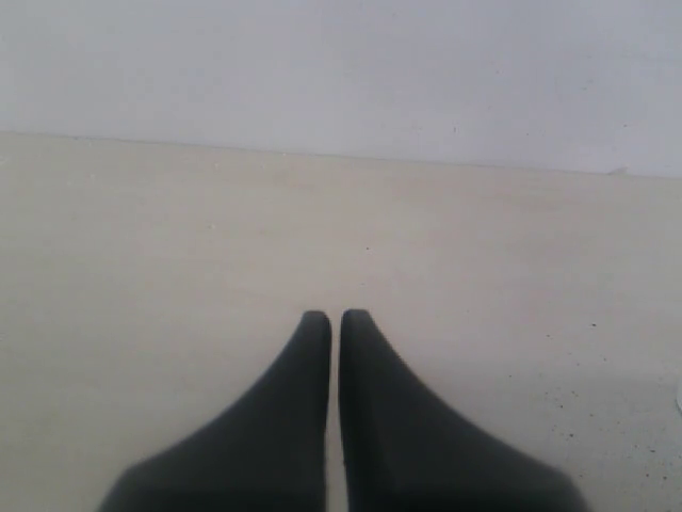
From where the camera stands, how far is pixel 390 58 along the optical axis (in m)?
0.616

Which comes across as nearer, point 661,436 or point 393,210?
point 661,436

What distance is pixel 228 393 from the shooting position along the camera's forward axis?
347 millimetres

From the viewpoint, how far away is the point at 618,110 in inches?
25.08

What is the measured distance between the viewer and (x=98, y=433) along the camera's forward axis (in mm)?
317

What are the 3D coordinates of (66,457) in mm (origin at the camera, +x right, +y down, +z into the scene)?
(-156, 128, 303)

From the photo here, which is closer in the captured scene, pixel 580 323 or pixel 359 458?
pixel 359 458

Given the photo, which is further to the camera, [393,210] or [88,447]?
[393,210]

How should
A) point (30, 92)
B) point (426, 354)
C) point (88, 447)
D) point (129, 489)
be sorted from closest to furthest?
point (129, 489) < point (88, 447) < point (426, 354) < point (30, 92)

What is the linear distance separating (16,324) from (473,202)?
1.492ft

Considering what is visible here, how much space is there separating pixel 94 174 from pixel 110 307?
25.2 centimetres

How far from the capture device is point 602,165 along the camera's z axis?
679 millimetres

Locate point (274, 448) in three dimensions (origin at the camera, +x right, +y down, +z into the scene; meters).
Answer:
(-0.008, 0.025, 0.062)

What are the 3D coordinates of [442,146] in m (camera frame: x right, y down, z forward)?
(0.134, -0.110, 0.676)

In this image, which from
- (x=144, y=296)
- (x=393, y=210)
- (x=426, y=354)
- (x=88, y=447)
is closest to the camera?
(x=88, y=447)

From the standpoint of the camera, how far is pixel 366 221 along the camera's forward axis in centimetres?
55.0

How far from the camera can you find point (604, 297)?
458mm

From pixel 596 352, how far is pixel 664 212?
29.1 centimetres

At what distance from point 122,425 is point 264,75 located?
441 millimetres

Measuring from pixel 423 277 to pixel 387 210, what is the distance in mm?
123

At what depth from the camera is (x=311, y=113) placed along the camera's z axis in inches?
25.96

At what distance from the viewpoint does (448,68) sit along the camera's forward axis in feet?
2.033

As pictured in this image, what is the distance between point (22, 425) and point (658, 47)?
0.693 meters
